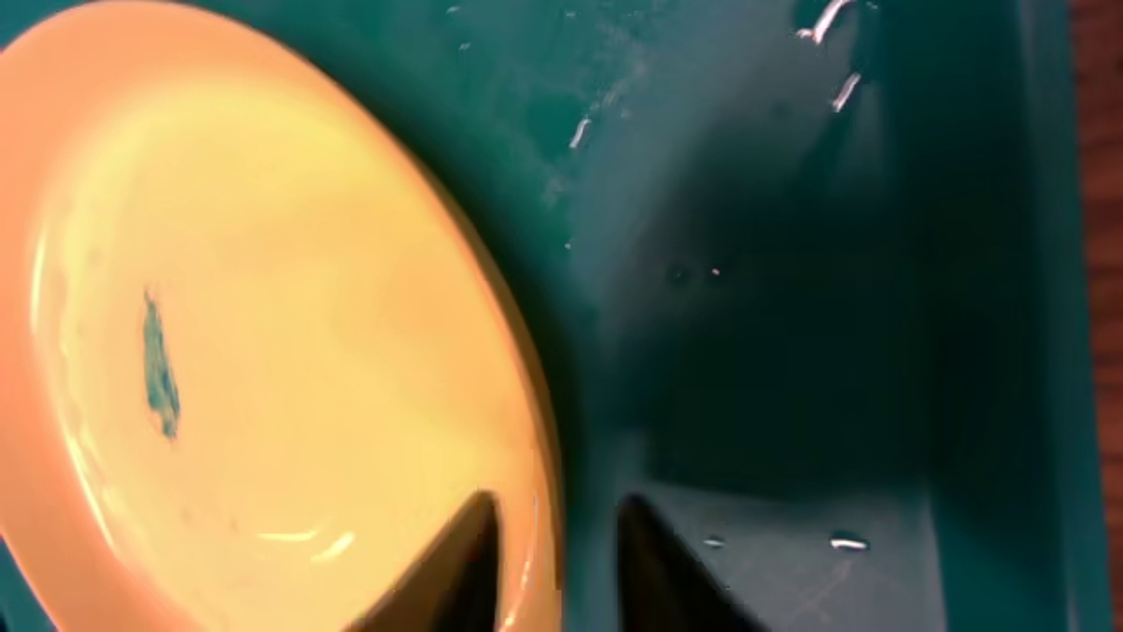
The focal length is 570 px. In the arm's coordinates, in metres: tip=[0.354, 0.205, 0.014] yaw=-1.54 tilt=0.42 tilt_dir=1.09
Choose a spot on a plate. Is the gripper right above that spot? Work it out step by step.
Plate: at (265, 316)
Spot straight below the gripper: (586, 476)
Gap right in the picture: about -0.077 m
Gap up in the picture: about 0.025 m
Picture right, in the arm's axes = (cos(yaw), sin(yaw)) = (cos(-1.54), sin(-1.54)) = (0.031, -1.000)
Picture up, in the arm's axes = (-sin(yaw), cos(yaw)) = (1.000, 0.031)
Move = gap right * picture right + gap up * picture up = -0.077 * (0.031, -1.000) + 0.025 * (1.000, 0.031) = (0.023, 0.078) m
New position = tip + move = (0.354, 0.205) + (0.023, 0.078) = (0.377, 0.283) m
Length of the move = sqrt(0.023^2 + 0.078^2) = 0.081 m
Lined up (within 0.02 m)? 0.081 >= 0.02, so no
